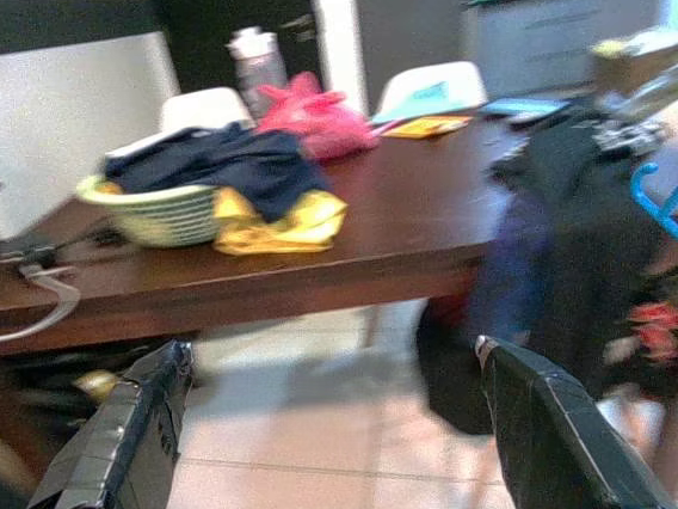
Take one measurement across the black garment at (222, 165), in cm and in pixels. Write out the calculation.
Actual span ≈ 24.2 cm
Endpoints: (143, 149), (328, 187)
Span in pixels = √((328 − 143)² + (187 − 149)²) = 189 px
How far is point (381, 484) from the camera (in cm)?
99.4
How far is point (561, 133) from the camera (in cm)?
64.7
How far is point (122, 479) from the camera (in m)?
0.07
